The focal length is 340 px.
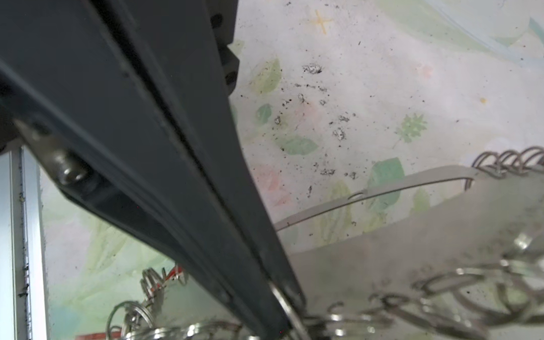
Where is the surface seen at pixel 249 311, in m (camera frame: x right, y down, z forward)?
(-0.004, 0.026, 0.071)

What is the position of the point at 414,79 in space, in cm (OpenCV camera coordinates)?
(14.2, -8.5, 32.7)

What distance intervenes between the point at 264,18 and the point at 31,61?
12.44 inches

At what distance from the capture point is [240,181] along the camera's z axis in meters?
0.07

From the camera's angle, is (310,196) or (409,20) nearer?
(310,196)

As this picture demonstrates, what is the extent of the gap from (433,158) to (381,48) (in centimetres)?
12.0

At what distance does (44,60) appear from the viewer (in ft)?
0.20

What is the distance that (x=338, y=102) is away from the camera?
31.3 cm

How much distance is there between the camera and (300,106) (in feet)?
1.02

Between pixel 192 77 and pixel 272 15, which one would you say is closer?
pixel 192 77

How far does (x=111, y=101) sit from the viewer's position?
0.07 metres

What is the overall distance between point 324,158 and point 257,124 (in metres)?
0.07

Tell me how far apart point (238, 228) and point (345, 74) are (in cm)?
28.2

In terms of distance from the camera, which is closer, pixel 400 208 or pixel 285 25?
pixel 400 208

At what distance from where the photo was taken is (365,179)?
286mm

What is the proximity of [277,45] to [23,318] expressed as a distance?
11.25 inches

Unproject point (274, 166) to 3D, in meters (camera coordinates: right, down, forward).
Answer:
(0.003, -0.003, 0.287)

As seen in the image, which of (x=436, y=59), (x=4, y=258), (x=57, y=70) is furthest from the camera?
(x=436, y=59)

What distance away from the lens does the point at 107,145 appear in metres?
0.06

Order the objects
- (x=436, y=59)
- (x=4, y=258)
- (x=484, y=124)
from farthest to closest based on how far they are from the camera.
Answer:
(x=436, y=59) > (x=484, y=124) > (x=4, y=258)

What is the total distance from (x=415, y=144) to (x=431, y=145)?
1.5cm

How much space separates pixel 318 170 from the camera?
287mm

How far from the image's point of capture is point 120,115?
0.213 feet
